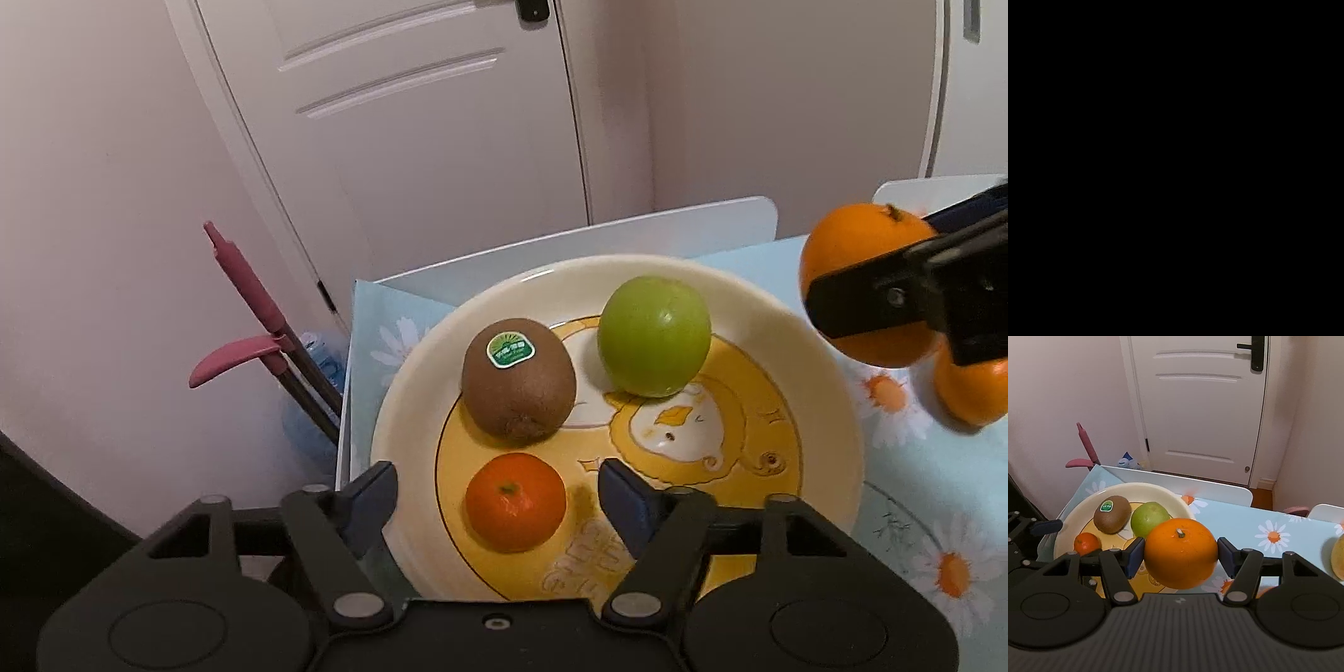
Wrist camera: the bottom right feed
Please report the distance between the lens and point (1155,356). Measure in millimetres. 862 mm.
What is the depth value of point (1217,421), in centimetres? 107.5 cm.
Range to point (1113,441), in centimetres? 108.2 cm.
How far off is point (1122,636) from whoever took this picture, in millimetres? 40 mm.
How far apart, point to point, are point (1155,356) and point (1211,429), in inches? 22.8 in.
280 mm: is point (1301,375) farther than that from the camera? Yes.
